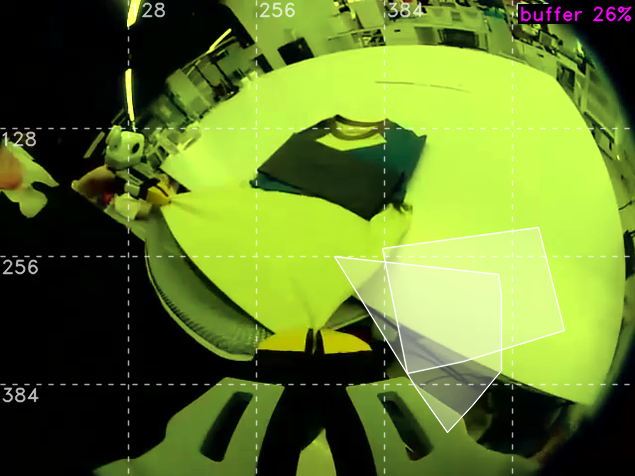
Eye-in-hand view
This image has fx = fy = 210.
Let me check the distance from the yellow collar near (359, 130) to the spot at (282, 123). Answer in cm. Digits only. 30.0
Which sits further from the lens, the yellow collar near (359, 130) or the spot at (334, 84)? spot at (334, 84)
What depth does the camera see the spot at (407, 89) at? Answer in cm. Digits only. 41.8
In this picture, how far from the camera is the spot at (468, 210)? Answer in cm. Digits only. 22.3
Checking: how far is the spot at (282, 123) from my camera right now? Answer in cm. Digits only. 57.1
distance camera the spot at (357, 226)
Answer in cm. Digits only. 24.2
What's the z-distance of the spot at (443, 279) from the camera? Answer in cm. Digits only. 20.4
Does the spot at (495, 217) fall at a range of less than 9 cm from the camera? No.
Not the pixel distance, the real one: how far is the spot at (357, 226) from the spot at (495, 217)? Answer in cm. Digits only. 19.3
